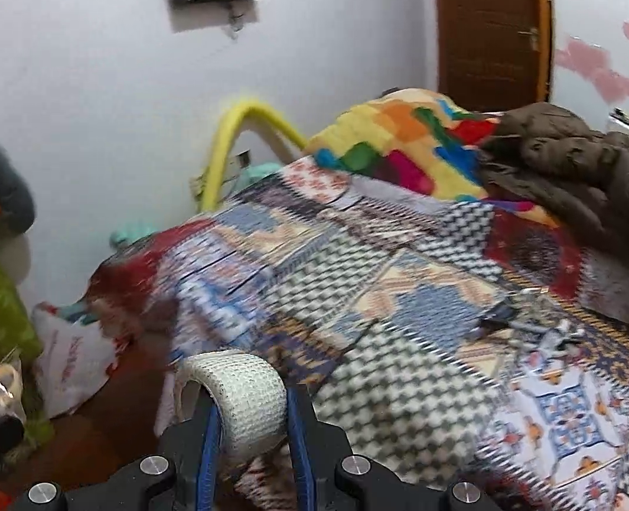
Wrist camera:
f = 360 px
the spot at (461, 104) depth beyond the spot at (547, 287) - 81.7in
closest to lens, the spot at (460, 52) or the spot at (47, 23) - The spot at (47, 23)
the spot at (351, 47)/the spot at (531, 149) closer to camera - The spot at (531, 149)
